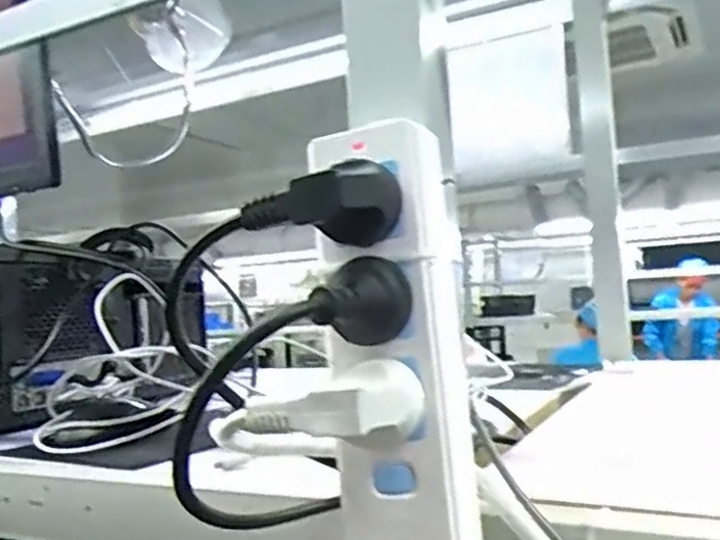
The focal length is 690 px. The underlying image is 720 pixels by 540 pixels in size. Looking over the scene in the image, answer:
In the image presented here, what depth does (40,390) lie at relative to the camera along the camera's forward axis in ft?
2.415

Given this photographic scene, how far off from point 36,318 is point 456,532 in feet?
2.098

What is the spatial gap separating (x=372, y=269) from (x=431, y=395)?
0.058 meters

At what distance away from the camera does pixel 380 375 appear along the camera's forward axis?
0.277 metres

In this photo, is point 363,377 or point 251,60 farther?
point 251,60

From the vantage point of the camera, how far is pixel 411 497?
0.941ft

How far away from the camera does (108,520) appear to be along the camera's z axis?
479 mm

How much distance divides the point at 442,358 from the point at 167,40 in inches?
47.48

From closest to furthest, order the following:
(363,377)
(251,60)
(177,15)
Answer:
(363,377)
(177,15)
(251,60)

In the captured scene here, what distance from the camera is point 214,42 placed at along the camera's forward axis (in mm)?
1344

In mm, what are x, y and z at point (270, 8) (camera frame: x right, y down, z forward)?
(-170, -499, 1320)

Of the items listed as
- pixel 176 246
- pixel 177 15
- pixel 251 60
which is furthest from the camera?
pixel 251 60

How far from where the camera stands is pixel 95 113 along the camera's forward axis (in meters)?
2.071

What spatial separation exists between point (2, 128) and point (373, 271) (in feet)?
2.390

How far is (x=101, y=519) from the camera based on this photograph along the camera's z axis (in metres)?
0.484

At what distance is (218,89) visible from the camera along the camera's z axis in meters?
1.496

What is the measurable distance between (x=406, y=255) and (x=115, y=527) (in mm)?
318

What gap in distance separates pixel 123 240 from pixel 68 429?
31.3cm

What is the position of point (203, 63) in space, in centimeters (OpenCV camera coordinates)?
(-31.5, -41.4, 139.5)

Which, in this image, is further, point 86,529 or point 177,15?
point 177,15

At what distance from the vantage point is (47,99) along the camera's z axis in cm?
67.4

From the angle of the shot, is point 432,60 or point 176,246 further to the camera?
point 176,246

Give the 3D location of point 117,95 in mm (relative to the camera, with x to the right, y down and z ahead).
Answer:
(-682, -490, 1957)
